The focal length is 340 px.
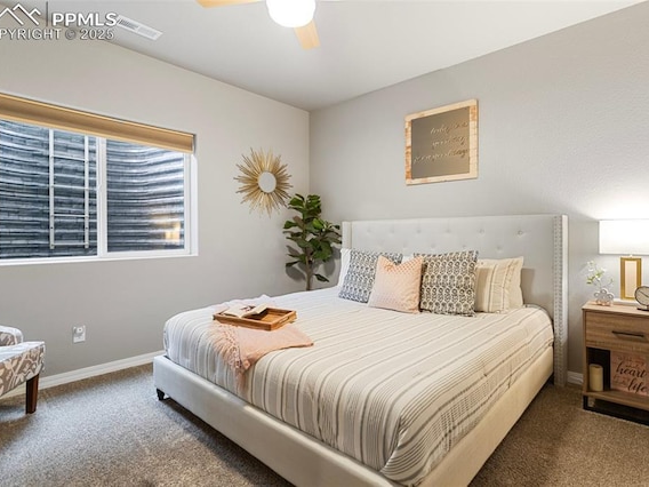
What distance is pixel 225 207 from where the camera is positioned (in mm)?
3792

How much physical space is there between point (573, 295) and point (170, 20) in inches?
147

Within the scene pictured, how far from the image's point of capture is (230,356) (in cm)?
180

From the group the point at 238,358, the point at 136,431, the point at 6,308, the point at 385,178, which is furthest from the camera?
the point at 385,178

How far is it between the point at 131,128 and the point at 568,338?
4.11 metres

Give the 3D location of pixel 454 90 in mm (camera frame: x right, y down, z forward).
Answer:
(1239, -1453, 3227)

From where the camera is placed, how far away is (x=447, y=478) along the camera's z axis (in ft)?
4.10

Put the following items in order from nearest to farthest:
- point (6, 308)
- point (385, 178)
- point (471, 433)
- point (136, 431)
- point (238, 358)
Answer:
1. point (471, 433)
2. point (238, 358)
3. point (136, 431)
4. point (6, 308)
5. point (385, 178)

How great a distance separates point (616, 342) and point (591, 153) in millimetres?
1378

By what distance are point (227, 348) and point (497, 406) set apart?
1386 mm

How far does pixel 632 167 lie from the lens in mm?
2339

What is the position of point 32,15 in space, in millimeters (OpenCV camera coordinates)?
(-2135, -1672, 2623)

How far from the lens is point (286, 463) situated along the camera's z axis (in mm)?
1496

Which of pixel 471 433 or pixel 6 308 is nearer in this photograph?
pixel 471 433

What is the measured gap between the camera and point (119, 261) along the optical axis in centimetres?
310

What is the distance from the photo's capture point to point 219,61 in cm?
325

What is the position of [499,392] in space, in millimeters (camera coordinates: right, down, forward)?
(872, 740, 1672)

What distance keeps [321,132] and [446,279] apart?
280 cm

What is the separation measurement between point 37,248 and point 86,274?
41 cm

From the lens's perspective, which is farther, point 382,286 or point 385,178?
point 385,178

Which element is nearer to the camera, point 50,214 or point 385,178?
point 50,214

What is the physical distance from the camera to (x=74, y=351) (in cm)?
287

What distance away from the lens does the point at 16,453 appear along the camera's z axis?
6.20 ft
